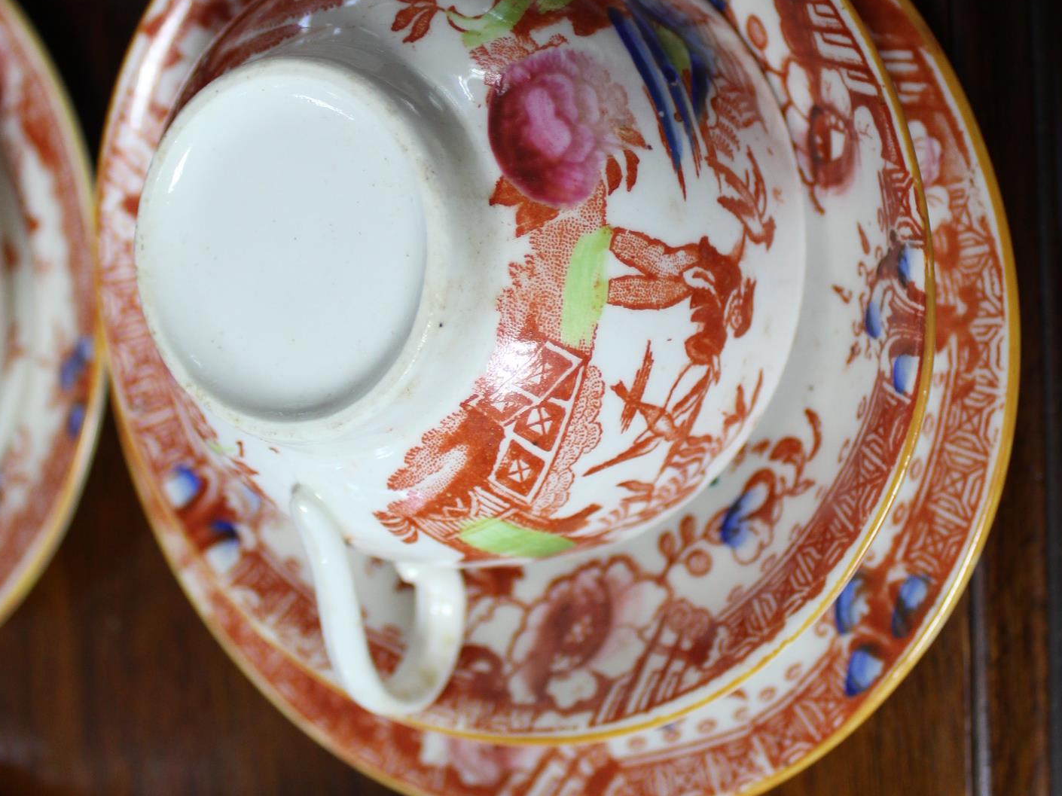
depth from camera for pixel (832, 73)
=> It's about 262mm away.
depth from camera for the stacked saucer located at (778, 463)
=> It's about 275mm away.
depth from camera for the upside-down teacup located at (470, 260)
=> It's about 233mm away.
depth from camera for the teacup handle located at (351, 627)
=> It's about 250mm away.
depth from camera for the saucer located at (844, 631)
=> It's about 273mm away.
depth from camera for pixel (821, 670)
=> It's about 274mm away.
